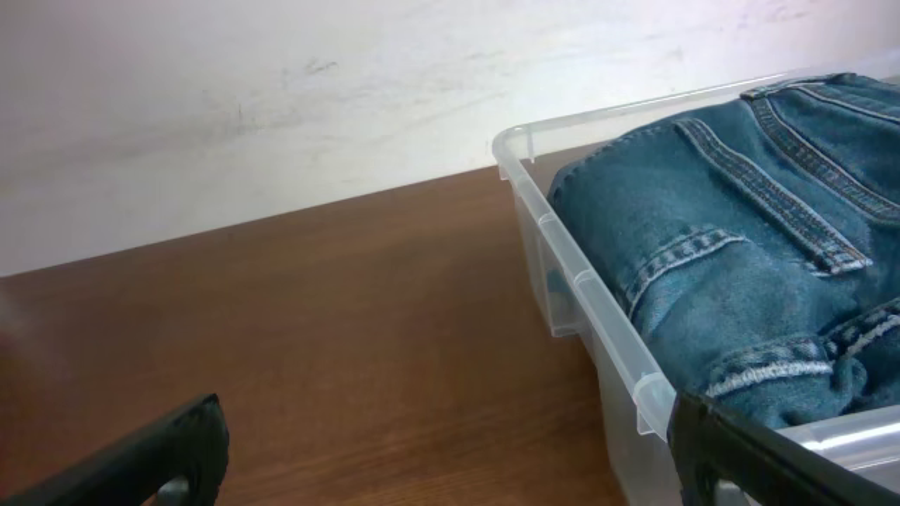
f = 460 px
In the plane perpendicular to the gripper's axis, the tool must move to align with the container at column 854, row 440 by 4.0 inches to the right and 0.7 inches down.
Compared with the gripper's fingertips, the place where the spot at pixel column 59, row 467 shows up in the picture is lower.
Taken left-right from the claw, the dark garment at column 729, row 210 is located 5.4 inches to the right.
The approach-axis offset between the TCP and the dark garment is 5.5 inches.
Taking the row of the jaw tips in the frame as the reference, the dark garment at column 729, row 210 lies above it.
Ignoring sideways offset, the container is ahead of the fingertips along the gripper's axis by 0.4 inches.
